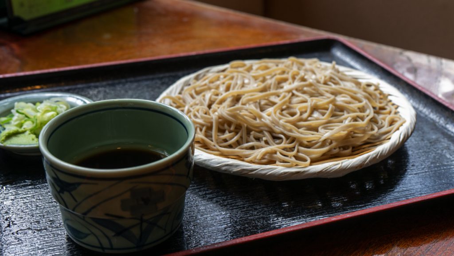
**Question:** In this picture, how far from the camera is the dipping sauce?
**Answer:** roughly 0.414 m

**Question:** In this picture, how far from the camera is the ceramic cup at (119, 189)?
**Answer:** roughly 0.360 m

**Question:** In this picture, how far from the camera is the cup rim?
**Answer:** roughly 0.356 m

**Question:** In this picture, how far from the camera is the soba noodles?
**Answer:** roughly 0.530 m

